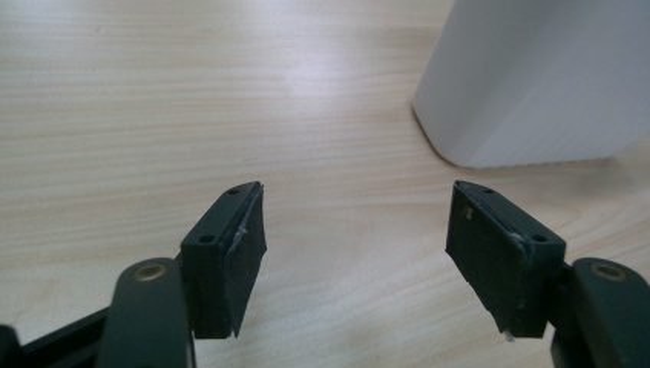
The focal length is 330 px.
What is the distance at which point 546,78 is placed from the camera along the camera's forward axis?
14.1 centimetres

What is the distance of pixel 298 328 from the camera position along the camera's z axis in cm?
12.9

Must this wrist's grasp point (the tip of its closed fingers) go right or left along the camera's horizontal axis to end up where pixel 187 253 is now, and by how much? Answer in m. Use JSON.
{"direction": "left", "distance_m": 0.037}

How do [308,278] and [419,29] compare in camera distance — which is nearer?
[308,278]

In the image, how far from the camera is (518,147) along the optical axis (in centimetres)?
18.2

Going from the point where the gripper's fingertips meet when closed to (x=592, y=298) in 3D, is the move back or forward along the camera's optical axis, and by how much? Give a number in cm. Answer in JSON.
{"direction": "back", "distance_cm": 5.7}

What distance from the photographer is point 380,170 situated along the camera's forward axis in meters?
0.184

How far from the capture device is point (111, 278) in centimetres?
12.7

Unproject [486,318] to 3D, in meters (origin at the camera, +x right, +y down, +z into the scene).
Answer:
(0.071, 0.059, 0.146)

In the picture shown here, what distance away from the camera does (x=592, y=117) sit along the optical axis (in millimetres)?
173

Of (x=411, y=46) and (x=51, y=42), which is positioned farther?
(x=411, y=46)

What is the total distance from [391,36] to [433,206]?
0.166 metres

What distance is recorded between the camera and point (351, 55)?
0.809 ft

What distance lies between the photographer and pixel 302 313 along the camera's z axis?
0.133 m

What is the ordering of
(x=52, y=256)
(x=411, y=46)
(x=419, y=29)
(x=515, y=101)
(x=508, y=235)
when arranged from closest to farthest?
(x=508, y=235), (x=52, y=256), (x=515, y=101), (x=411, y=46), (x=419, y=29)

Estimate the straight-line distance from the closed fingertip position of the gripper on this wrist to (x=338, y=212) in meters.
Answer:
0.051

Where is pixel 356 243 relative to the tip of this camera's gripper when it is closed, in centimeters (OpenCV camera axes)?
(0.5, 2.0, 4.2)

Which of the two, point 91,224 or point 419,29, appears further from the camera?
point 419,29

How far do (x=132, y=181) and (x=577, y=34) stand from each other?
0.194 metres

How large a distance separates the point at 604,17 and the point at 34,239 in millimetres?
229

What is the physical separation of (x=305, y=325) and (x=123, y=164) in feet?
0.369

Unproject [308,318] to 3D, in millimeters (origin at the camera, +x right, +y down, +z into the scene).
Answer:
(-6, 53, 132)

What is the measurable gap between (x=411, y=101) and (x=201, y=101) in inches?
5.11

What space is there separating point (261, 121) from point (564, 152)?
18.2 cm

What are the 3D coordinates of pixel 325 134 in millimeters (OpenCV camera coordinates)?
(0, -29, 193)

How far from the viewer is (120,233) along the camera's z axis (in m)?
0.138

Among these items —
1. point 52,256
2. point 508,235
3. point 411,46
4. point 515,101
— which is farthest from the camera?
point 411,46
